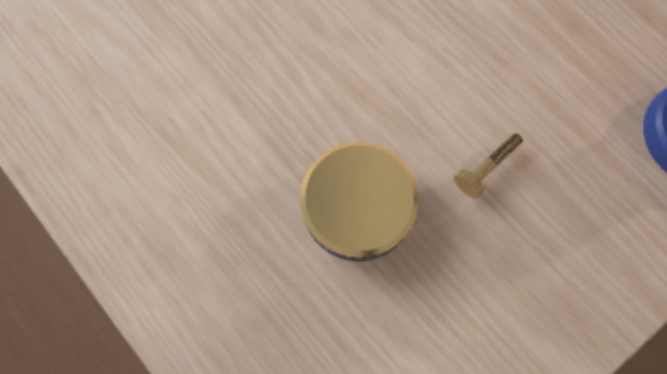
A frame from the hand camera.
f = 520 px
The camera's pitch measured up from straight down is 15 degrees.
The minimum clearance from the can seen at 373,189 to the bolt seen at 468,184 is 3 cm.
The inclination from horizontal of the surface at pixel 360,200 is 0 degrees.
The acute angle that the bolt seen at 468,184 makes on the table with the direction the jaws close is 42 degrees.
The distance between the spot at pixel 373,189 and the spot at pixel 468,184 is 7 cm.
